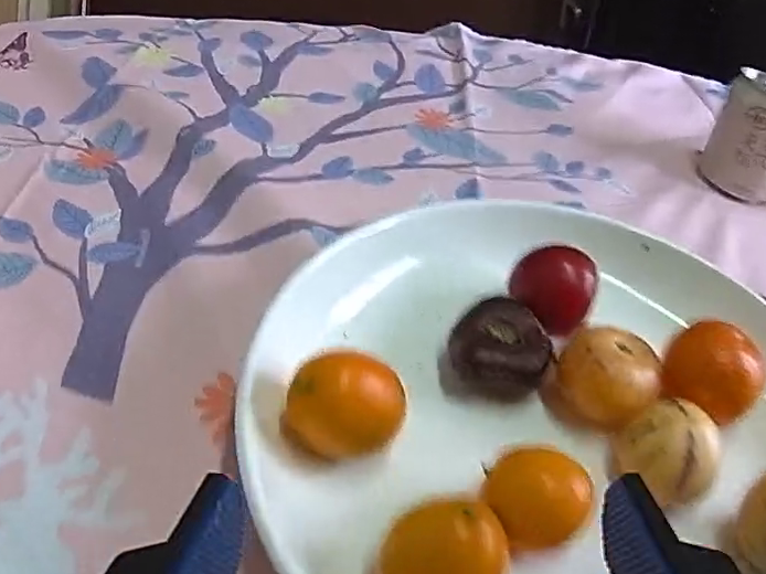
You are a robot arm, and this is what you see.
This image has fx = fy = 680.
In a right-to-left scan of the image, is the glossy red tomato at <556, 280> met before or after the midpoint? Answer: before
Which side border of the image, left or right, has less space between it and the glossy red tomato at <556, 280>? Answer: right
